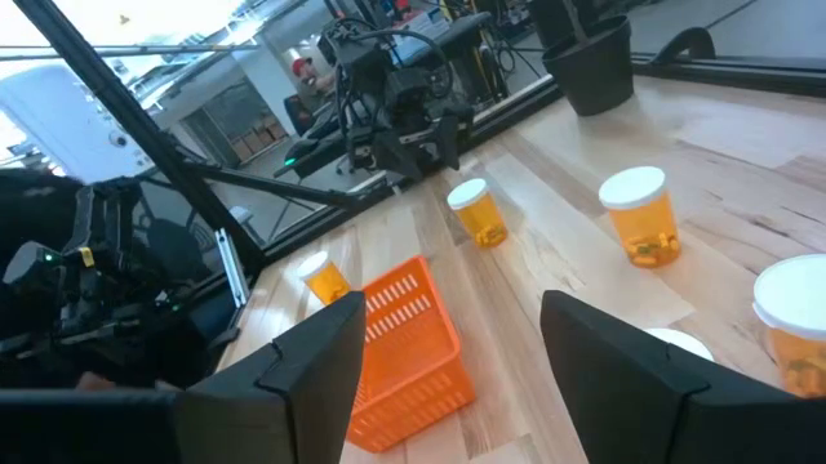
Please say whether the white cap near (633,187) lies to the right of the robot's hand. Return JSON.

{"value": true}

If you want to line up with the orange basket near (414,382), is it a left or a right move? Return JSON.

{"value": "left"}

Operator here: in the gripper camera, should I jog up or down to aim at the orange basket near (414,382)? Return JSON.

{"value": "down"}

